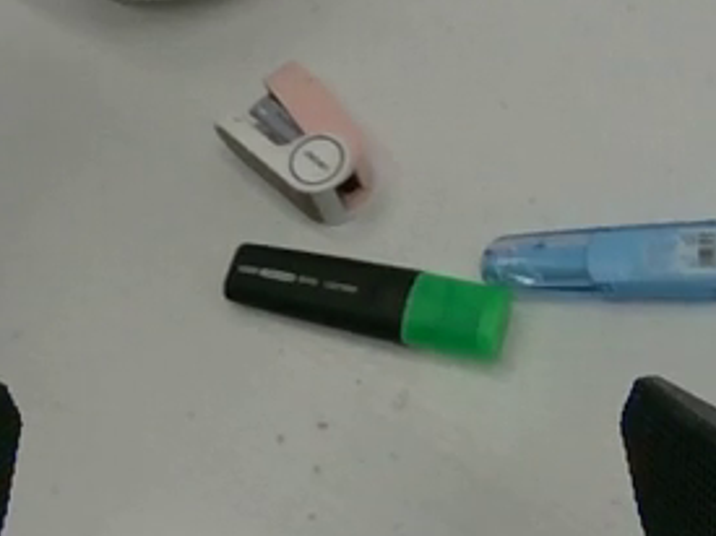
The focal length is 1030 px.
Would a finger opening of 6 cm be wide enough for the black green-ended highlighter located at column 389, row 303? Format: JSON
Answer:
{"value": true}
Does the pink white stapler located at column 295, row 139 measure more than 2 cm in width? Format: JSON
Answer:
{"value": true}
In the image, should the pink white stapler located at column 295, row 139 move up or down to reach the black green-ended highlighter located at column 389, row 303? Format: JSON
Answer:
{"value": "down"}
